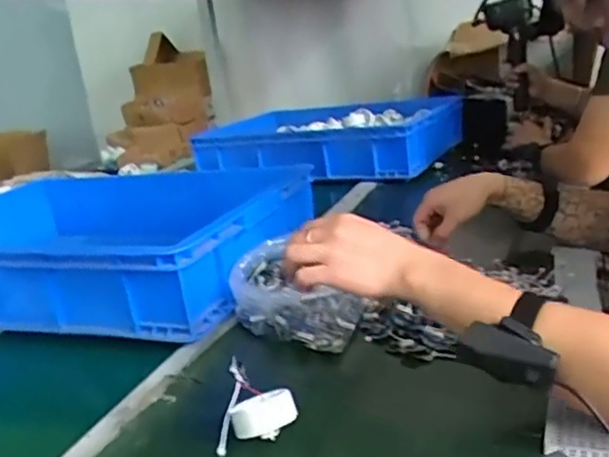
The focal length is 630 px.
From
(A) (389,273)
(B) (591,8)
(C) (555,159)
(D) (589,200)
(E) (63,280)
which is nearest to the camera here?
(A) (389,273)

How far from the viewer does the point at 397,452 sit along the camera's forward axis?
0.548 meters

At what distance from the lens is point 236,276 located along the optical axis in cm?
77.2

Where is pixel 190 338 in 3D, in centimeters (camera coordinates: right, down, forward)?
(-12.9, 12.5, 71.7)

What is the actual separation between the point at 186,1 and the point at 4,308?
1.579 metres

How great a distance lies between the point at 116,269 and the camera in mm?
722

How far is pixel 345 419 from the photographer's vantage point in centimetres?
58.6

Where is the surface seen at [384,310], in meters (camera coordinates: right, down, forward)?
(0.093, 0.095, 0.727)

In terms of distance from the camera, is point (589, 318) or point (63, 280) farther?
point (63, 280)

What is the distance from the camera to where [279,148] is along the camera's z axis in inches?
58.33

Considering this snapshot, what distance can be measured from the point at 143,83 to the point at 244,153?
107.3 cm

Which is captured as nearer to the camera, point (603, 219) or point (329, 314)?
point (329, 314)

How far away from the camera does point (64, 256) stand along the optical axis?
75.3 cm

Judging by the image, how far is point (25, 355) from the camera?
825 millimetres

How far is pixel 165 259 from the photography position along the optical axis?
69.8 cm

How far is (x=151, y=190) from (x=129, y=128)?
0.962 m

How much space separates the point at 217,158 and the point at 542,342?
3.902 feet

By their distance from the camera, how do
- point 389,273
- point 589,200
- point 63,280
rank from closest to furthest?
point 389,273
point 63,280
point 589,200

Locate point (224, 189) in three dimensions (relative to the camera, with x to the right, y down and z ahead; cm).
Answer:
(-14.5, -7.0, 113.7)

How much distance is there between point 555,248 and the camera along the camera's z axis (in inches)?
35.13

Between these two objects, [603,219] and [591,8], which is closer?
[591,8]

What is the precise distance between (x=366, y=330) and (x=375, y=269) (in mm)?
168

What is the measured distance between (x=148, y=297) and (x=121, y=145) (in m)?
1.436
